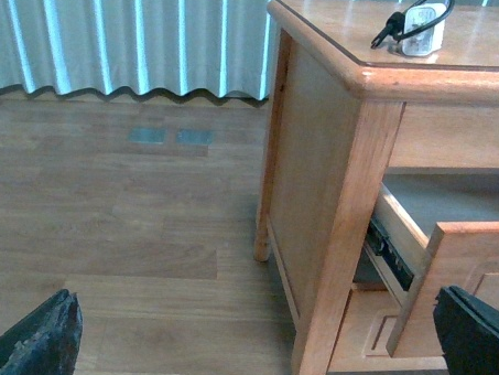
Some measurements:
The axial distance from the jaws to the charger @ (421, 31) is 0.301m.
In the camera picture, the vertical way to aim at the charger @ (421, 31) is up.
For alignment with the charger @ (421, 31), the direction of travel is right.
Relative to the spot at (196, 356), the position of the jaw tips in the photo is higher.
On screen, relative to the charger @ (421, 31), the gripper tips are lower.
